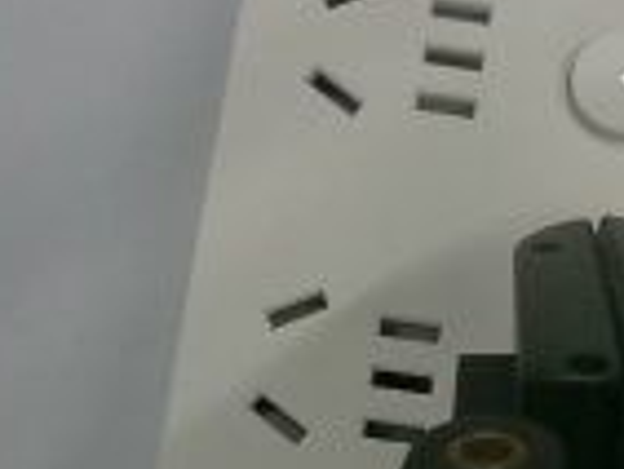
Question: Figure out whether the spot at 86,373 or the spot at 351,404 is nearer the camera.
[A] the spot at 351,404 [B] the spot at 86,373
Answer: [A] the spot at 351,404

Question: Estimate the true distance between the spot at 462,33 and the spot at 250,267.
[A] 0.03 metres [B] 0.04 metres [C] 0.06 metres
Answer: [B] 0.04 metres

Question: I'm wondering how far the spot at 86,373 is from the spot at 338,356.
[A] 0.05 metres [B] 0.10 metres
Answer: [A] 0.05 metres

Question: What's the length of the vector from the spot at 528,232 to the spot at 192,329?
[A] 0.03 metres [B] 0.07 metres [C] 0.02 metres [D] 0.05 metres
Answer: [D] 0.05 metres

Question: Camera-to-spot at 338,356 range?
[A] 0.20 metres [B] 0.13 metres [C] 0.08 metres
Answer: [B] 0.13 metres

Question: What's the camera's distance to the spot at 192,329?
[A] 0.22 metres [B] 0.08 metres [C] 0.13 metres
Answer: [C] 0.13 metres

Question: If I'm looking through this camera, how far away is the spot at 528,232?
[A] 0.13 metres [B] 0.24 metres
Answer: [A] 0.13 metres

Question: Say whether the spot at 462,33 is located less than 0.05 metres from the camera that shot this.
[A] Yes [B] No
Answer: [B] No

